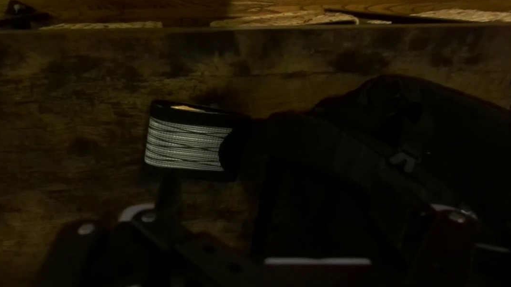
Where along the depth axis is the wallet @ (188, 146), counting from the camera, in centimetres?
The camera is 42.5 centimetres from the wallet @ (188, 146).
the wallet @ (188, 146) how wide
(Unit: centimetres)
Looks like 8.1 centimetres.
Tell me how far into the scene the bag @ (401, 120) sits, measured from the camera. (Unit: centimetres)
I'd say 33.3 centimetres.
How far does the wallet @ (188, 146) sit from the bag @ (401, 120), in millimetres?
Looks like 228 millimetres.
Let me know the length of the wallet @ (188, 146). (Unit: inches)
Estimated 4.6 inches.
